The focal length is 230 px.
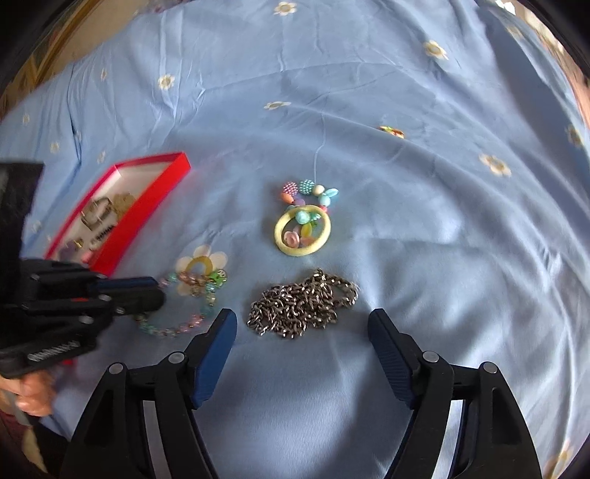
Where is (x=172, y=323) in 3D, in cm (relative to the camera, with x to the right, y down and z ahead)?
(-8.5, 4.8, 12.9)

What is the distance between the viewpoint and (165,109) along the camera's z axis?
395 millimetres

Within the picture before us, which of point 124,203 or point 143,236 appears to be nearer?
point 143,236

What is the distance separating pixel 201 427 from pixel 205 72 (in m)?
0.599

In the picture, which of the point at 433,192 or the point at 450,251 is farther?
the point at 433,192

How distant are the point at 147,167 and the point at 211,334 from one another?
1.062 ft

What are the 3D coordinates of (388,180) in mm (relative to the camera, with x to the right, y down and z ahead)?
(73, -59, 169)

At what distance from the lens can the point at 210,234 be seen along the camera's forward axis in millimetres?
177

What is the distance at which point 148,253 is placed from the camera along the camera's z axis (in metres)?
0.177

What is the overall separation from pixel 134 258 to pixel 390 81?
44.8 centimetres

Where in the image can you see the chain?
(302, 307)

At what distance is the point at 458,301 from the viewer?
106 millimetres

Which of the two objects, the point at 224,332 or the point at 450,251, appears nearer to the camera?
the point at 224,332

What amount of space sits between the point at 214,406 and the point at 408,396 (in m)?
0.092

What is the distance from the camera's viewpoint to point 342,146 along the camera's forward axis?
209 millimetres

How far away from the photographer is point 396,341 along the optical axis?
0.081m

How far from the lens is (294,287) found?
13.4cm

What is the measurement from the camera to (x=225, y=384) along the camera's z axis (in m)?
0.100
